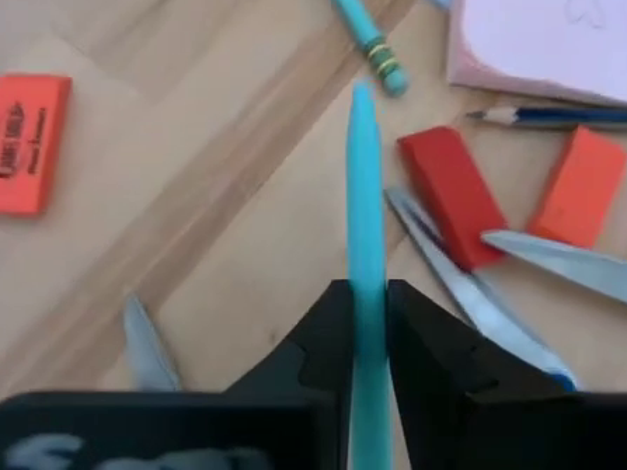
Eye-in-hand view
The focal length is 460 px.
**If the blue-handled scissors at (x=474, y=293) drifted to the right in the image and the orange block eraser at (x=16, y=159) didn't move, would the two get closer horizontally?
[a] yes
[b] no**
[b]

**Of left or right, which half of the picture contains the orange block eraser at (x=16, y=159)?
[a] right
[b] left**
[b]

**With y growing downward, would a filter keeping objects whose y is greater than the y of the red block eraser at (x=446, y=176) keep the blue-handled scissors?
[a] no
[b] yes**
[b]

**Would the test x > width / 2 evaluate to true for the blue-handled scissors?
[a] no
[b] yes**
[b]

